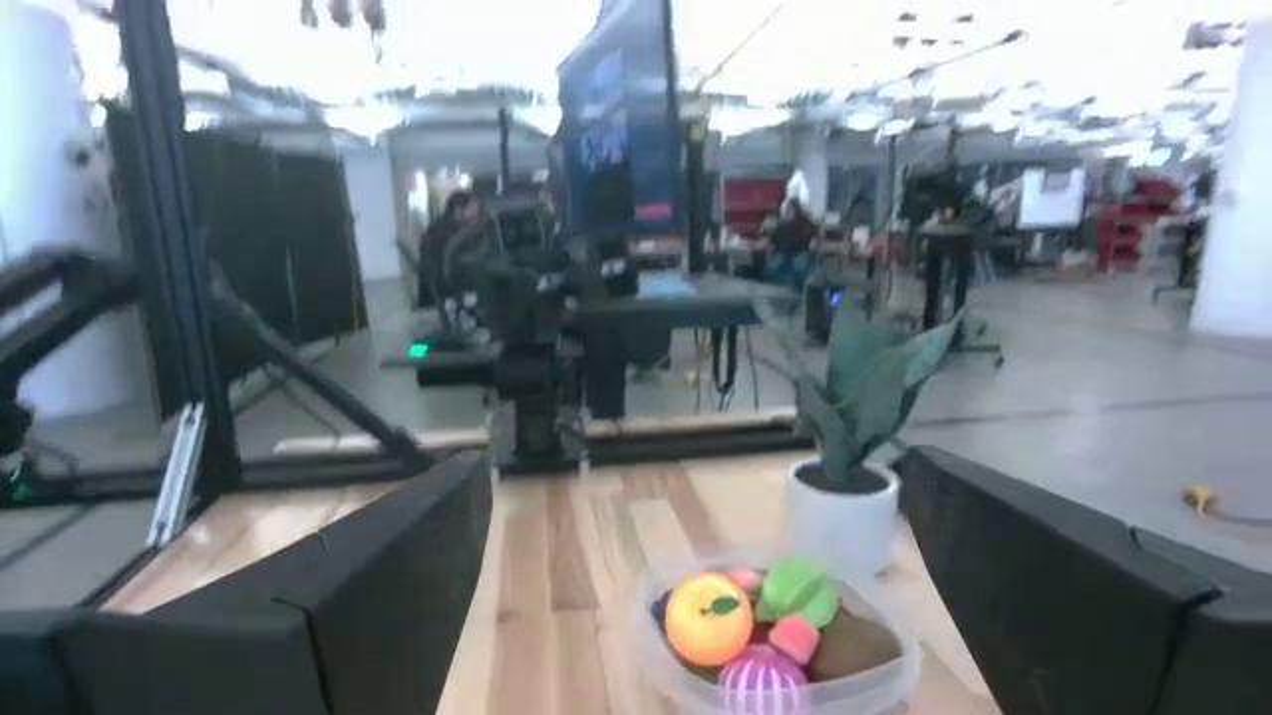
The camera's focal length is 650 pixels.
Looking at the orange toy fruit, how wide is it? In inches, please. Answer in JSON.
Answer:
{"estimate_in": 2.0}
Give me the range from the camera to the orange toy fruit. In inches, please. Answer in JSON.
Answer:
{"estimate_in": 14.8}
